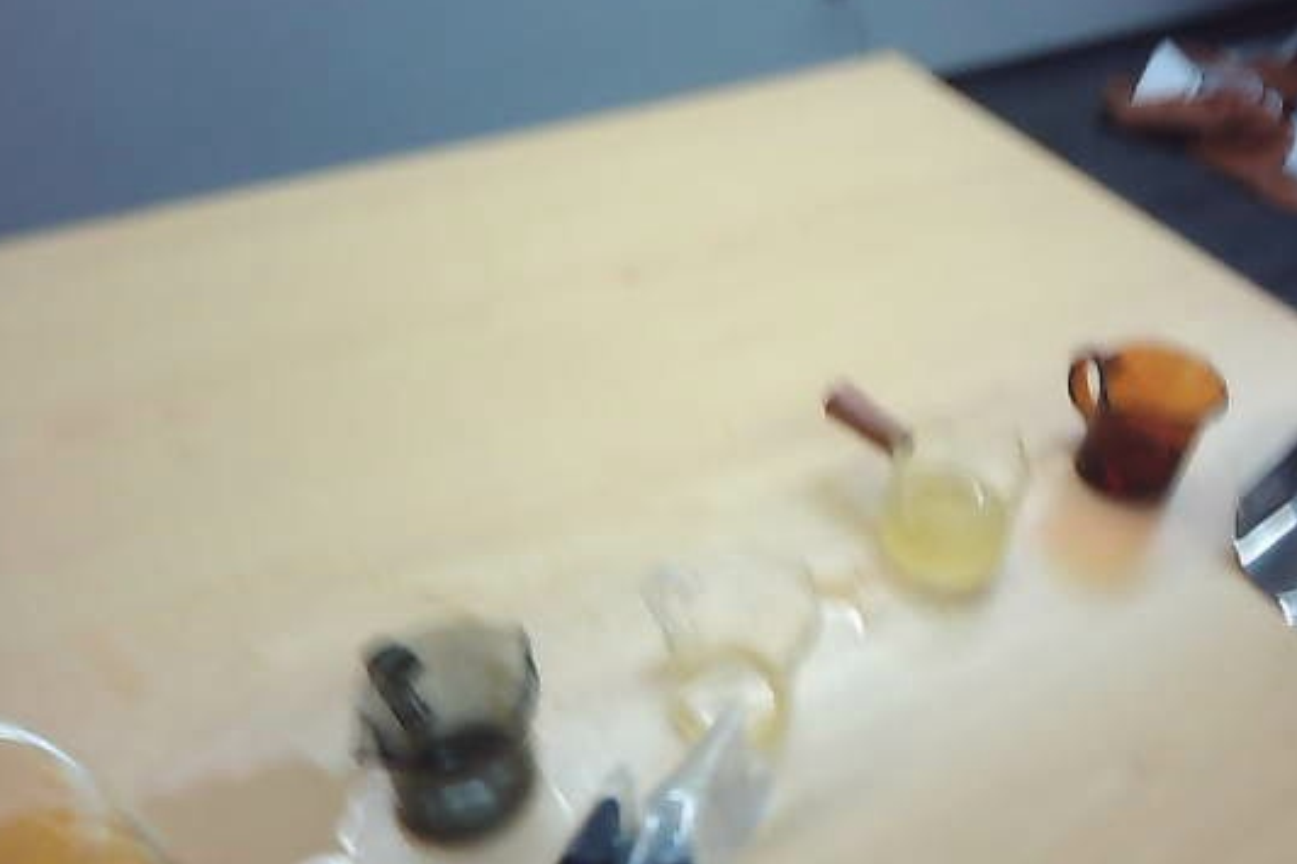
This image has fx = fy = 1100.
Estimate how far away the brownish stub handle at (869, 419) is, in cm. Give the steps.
Real size ≈ 4.4 cm
Opposite edges: (829, 392), (906, 443)
Size in the image = sqrt((906 - 829)^2 + (443 - 392)^2) = 92 px
Distance = focal length * real size / size in the image = 1100 * 4.4 / 92 = 52.6 cm
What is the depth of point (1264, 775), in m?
0.433
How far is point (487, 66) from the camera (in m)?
1.883
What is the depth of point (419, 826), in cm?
38.7
